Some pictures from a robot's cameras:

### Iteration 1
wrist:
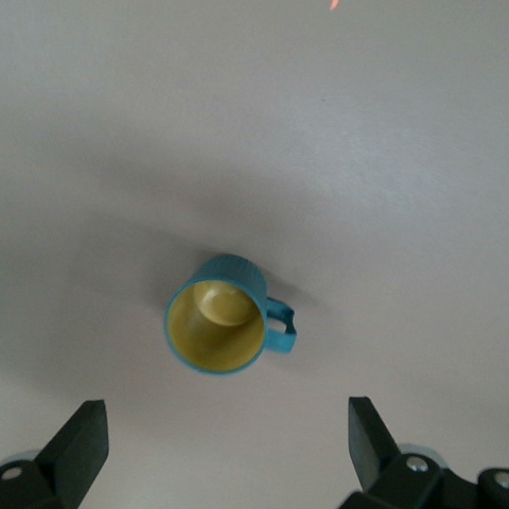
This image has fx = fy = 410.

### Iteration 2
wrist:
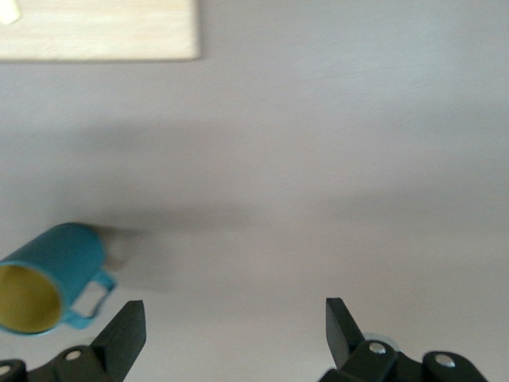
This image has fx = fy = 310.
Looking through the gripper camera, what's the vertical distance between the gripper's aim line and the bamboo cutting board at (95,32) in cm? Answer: up: 19.7
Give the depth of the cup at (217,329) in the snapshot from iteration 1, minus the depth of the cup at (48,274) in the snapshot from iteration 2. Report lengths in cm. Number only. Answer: 13.7
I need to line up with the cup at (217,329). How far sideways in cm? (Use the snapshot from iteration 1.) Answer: left: 2.4
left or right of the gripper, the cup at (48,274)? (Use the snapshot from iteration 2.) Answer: left
